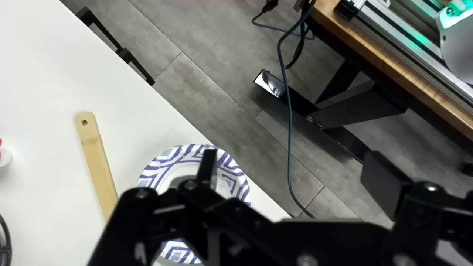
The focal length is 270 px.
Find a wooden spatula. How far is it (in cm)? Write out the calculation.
Position in the image: (96, 162)
Edges: (88, 168), (108, 162)
Span in pixels = sqrt((108 - 88)**2 + (168 - 162)**2) = 21 px
Physical span ~ 2.7 cm
Depth = focal length * physical span / span in pixels = 270 * 2.7 / 21 = 34.7 cm
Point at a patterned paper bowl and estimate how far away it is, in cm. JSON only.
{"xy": [236, 180], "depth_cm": 36.0}
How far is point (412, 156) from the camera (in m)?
1.33
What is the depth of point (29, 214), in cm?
36.1
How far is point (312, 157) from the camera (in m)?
1.28
